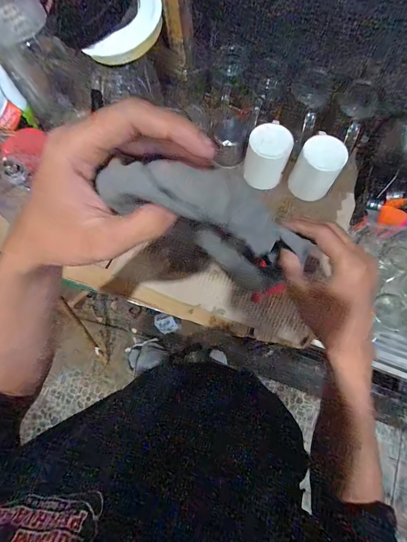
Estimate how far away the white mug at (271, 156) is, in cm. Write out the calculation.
Endpoints: (278, 124), (253, 188)
Physical size ≈ 12.6 cm
Size in the image = √((278 - 253)² + (188 - 124)²) = 69 px
Focal length ≈ 280 px
Depth = focal length · physical size / size in the image = 280 · 12.6 / 69 = 51.1 cm
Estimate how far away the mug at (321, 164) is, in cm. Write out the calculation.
Endpoints: (333, 137), (301, 200)
Physical size ≈ 12.6 cm
Size in the image = √((333 - 301)² + (200 - 137)²) = 71 px
Depth = focal length · physical size / size in the image = 280 · 12.6 / 71 = 49.7 cm
